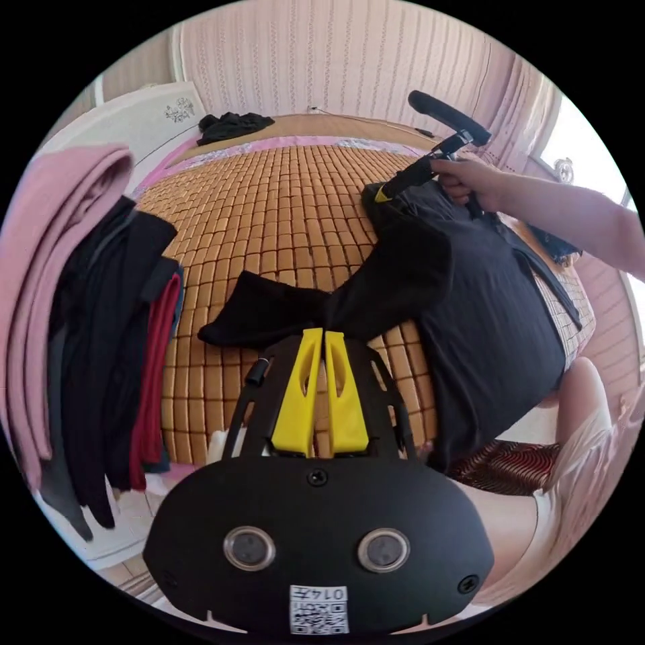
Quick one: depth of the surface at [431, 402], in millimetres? around 205mm
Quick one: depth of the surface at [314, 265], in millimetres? around 274mm
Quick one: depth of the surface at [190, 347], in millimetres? around 225mm
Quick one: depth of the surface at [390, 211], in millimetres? around 317mm
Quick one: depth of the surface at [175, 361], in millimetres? around 217mm
